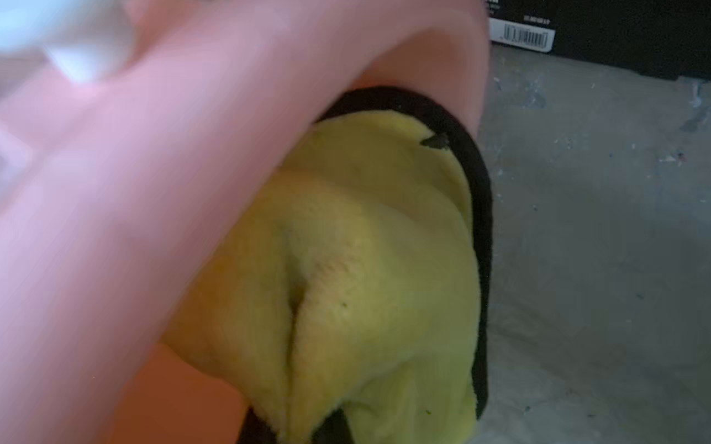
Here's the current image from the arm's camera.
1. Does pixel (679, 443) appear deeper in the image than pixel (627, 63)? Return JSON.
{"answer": false}
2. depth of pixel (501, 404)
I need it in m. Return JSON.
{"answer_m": 0.211}
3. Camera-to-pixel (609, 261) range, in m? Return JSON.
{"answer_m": 0.217}
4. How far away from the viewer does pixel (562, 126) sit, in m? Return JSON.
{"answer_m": 0.246}
